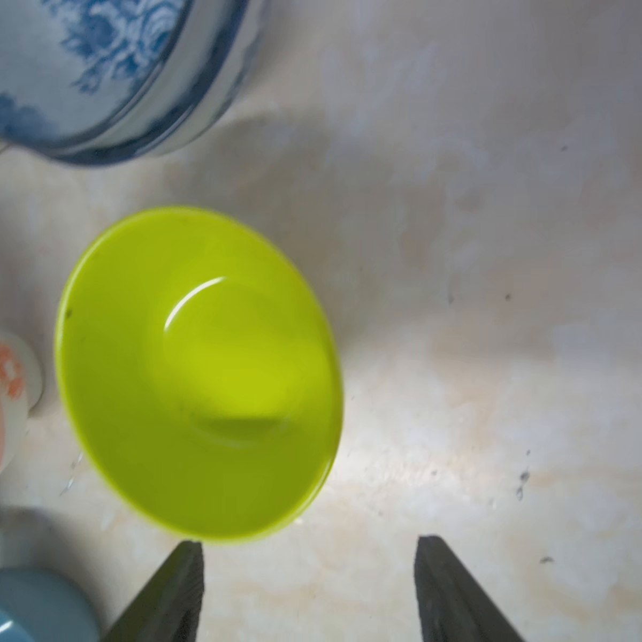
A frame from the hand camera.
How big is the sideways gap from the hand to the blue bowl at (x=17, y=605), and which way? For the blue bowl at (x=17, y=605): 163 mm to the left.
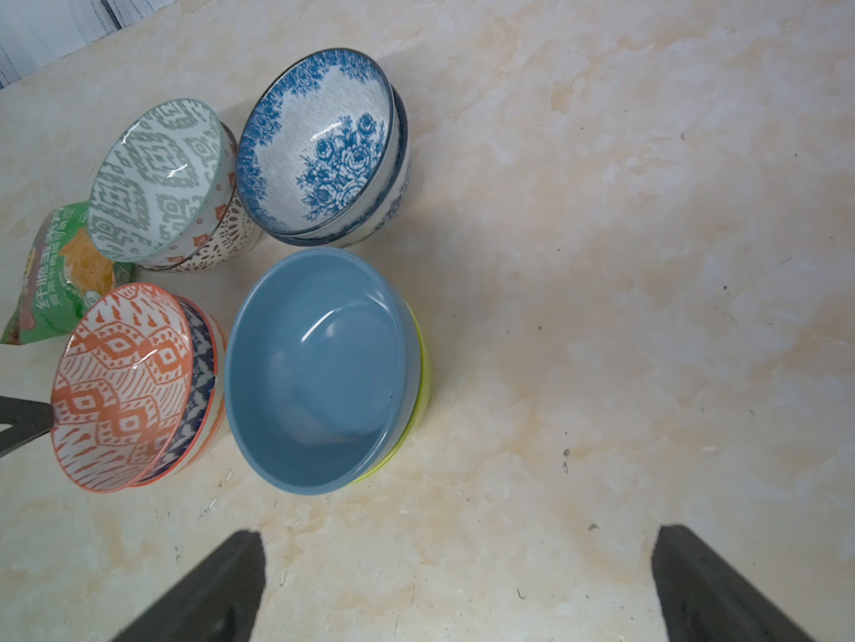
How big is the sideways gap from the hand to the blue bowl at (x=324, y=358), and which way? For the blue bowl at (x=324, y=358): 81 mm to the left.
